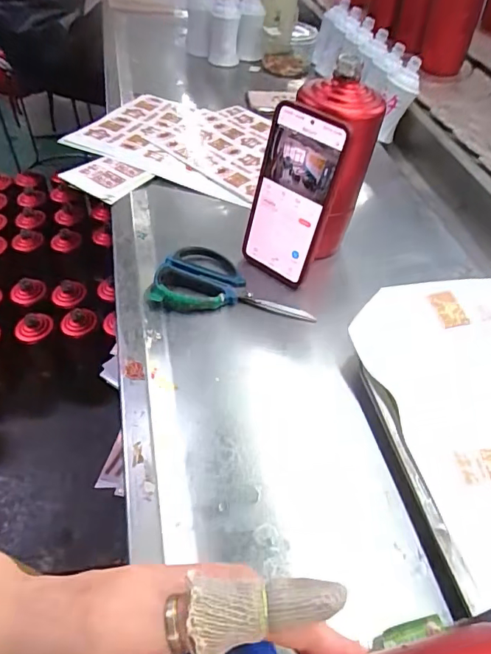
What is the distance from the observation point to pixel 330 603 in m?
0.181

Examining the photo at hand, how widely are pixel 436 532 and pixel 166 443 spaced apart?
205 millimetres

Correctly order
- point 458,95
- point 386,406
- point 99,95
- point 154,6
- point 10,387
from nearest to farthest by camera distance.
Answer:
point 386,406, point 458,95, point 10,387, point 154,6, point 99,95

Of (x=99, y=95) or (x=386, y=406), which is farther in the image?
(x=99, y=95)

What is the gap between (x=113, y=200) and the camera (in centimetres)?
58.7

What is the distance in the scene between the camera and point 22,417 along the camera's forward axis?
1.052m

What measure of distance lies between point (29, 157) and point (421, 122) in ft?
5.381

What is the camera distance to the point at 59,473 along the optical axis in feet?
3.465

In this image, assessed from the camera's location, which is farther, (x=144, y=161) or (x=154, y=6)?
(x=154, y=6)

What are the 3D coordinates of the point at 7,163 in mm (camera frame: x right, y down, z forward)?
(-993, -680, 2005)

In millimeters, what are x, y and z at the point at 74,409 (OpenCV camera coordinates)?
(-383, 186, 1080)

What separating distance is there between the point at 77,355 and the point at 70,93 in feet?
2.803

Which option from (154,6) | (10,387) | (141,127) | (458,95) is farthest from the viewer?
(154,6)

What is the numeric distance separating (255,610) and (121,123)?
70.7 cm

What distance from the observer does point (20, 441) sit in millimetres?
1051

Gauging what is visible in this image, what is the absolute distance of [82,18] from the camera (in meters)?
1.211

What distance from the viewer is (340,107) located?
1.466ft

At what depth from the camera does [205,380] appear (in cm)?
42.4

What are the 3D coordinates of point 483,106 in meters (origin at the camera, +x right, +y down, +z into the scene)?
(0.426, -0.394, 0.860)

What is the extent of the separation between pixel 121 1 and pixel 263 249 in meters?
1.084

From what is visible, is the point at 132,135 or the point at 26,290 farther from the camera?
the point at 26,290

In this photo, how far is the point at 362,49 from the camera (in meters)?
0.900

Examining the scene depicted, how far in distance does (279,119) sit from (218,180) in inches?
8.13
